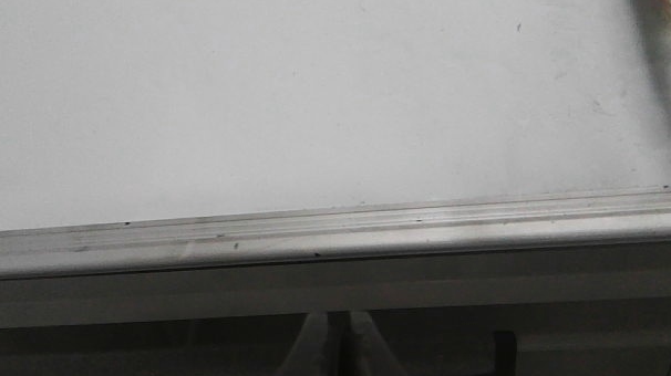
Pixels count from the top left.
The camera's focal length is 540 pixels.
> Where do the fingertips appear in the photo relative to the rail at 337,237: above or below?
Below.
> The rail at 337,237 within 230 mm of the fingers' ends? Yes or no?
Yes.
